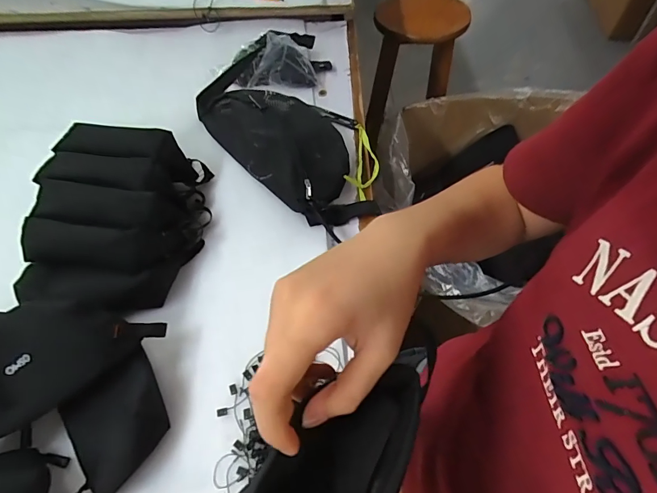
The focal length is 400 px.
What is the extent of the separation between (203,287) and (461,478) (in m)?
0.346

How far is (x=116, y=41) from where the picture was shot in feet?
2.765

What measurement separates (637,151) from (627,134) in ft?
0.043

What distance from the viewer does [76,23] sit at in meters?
0.822

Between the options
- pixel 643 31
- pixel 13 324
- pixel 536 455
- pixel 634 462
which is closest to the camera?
pixel 634 462

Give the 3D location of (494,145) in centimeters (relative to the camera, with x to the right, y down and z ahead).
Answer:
(43.3, -26.4, 105.0)

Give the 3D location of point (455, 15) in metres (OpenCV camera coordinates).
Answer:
(0.386, -0.706, 1.229)

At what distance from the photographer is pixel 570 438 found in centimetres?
24.3

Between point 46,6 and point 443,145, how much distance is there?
934 millimetres

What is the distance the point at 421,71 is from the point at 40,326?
1378mm

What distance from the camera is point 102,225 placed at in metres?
0.480

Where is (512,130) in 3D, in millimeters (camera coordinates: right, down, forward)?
(475, -300, 1042)

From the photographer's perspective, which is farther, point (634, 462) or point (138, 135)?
point (138, 135)

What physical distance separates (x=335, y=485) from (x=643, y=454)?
15.0 centimetres

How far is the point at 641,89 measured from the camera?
0.761ft

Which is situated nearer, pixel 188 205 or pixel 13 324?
pixel 13 324

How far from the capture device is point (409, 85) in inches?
56.36

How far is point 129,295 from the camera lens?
0.457m

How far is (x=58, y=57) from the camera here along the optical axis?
34.47 inches

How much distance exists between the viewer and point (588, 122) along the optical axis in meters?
0.273

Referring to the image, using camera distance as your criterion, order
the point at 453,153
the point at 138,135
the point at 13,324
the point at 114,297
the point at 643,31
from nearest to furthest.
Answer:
the point at 13,324
the point at 114,297
the point at 138,135
the point at 453,153
the point at 643,31

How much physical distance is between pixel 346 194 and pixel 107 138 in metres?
0.333

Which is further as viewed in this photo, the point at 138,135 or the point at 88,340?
the point at 138,135
